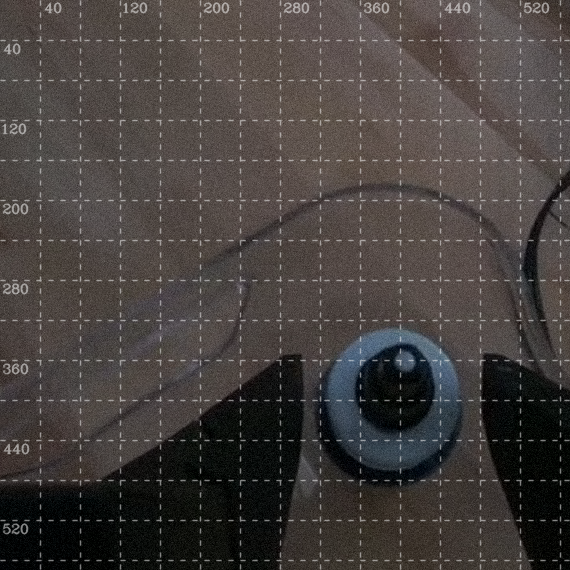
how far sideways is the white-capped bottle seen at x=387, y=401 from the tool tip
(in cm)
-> Left: 0.3 cm.
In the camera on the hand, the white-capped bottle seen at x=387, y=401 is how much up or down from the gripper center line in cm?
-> Down: 0.1 cm.
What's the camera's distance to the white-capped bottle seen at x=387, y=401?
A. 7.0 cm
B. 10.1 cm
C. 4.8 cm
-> B
